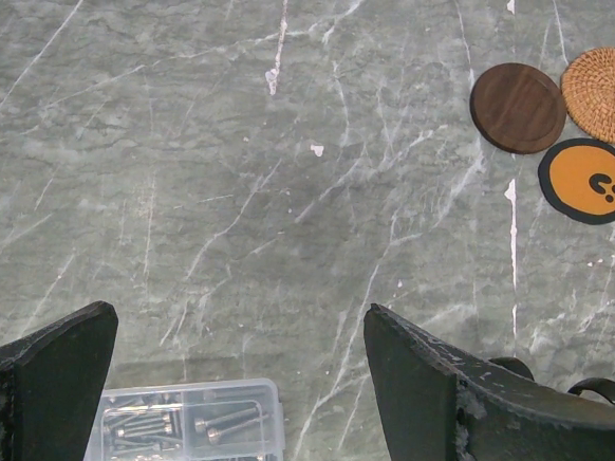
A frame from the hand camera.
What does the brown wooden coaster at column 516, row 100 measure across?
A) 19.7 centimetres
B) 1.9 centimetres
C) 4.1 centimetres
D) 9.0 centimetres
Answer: D) 9.0 centimetres
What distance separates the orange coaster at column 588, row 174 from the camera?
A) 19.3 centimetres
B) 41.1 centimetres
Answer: B) 41.1 centimetres
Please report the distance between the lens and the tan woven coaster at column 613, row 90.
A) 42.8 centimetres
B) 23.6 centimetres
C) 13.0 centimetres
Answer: A) 42.8 centimetres
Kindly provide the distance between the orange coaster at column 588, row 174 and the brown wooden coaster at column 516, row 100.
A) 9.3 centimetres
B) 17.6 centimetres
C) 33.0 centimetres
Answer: A) 9.3 centimetres
